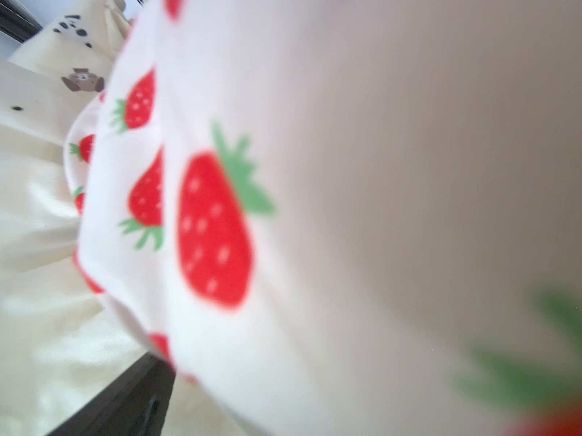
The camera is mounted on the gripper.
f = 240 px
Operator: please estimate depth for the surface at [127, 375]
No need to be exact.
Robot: about 0.07 m
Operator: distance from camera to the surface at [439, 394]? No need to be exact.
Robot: about 0.06 m
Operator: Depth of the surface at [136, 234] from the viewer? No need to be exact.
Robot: about 0.08 m
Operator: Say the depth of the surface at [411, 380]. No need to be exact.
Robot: about 0.06 m
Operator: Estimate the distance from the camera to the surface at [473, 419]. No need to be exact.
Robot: about 0.06 m
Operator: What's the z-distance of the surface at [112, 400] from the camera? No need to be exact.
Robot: about 0.07 m
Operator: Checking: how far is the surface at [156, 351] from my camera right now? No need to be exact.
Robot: about 0.08 m
